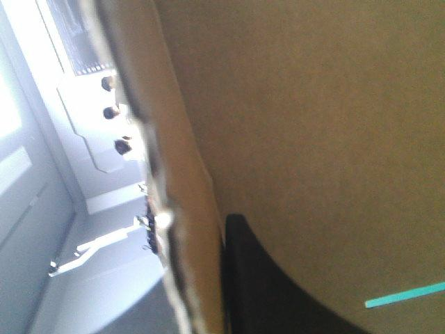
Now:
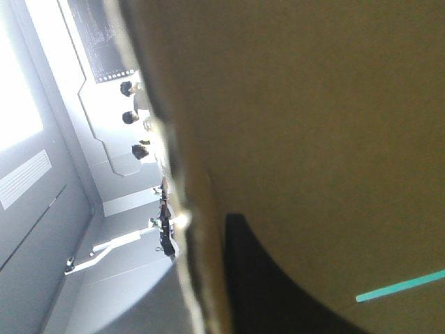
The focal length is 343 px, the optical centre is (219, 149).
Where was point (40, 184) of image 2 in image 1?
[20, 183]
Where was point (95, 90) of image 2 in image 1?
[74, 84]
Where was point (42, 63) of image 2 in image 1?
[18, 57]
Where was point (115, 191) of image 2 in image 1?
[98, 187]
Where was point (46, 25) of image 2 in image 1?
[20, 17]
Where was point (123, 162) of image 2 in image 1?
[106, 158]
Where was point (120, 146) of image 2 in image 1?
[102, 141]
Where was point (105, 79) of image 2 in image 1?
[84, 72]
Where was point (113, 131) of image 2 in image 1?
[94, 126]
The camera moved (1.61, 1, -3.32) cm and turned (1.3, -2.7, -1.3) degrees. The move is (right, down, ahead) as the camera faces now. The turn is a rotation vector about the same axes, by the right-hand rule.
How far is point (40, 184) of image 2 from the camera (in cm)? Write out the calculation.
Match in image 1: (20, 183)
Lens distortion: small
Without the rotation = (20, 183) rotated by (-1.3, 2.7, 1.3) degrees = (40, 186)
Parallax in y = 186 - 184 = 2 px, too small to triangulate
Estimated depth ≈ 248.6 cm
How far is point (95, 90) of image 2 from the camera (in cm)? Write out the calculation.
Match in image 1: (74, 84)
Lens distortion: small
Without the rotation = (74, 84) rotated by (-1.3, 2.7, 1.3) degrees = (95, 90)
Parallax in x = 95 - 95 = 0 px, too small to triangulate
Estimated depth ≈ 312.2 cm
